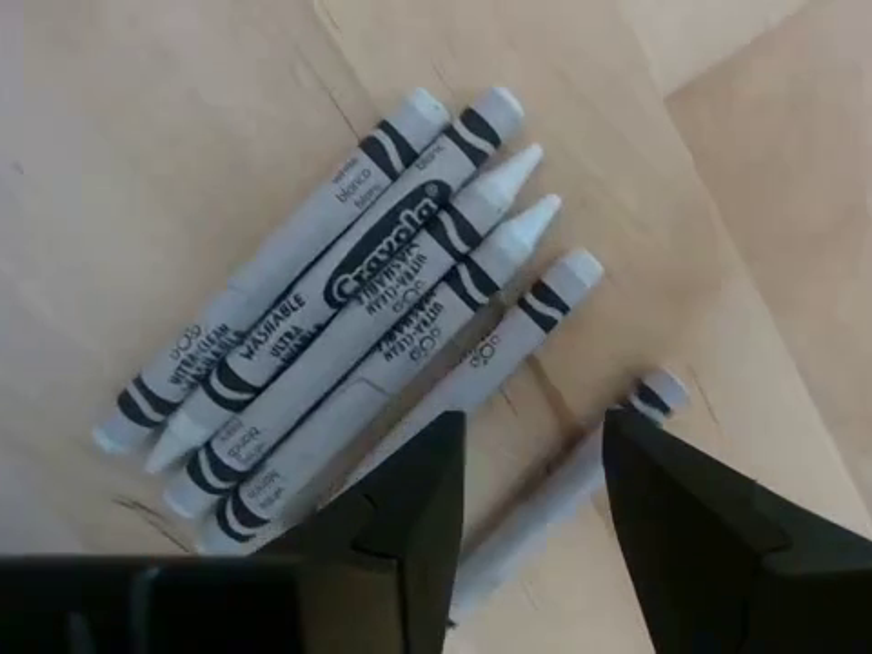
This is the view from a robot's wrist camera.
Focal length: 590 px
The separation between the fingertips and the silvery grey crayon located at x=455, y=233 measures 39mm.
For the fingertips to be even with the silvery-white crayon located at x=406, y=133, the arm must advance 8mm.
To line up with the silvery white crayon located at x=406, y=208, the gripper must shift left.
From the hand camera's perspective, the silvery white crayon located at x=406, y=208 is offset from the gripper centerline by 40mm up.
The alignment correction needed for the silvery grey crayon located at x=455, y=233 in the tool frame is 16mm left and 36mm up.
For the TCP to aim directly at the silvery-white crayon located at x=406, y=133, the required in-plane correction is 24mm left and 52mm up.
